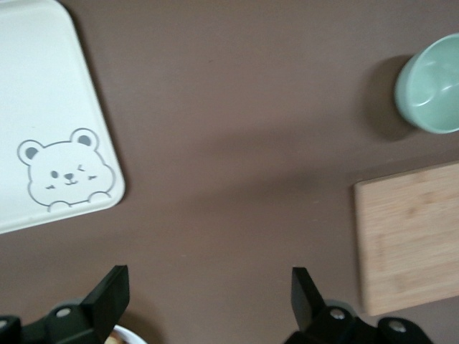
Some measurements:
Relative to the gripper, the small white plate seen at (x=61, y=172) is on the left.
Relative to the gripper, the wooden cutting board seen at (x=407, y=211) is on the right.
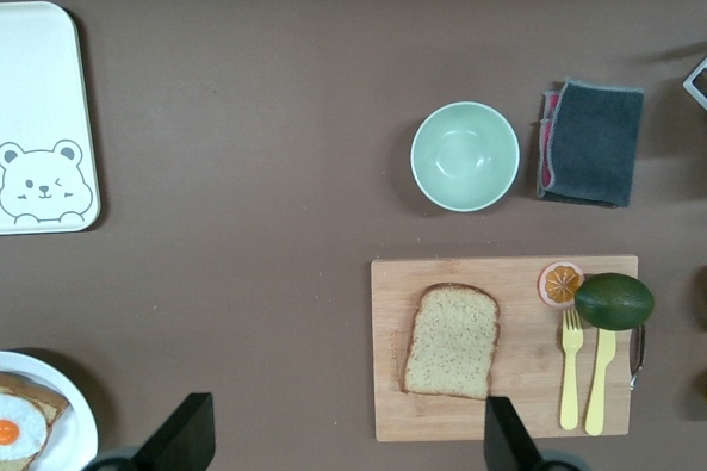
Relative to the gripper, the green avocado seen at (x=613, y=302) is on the right.
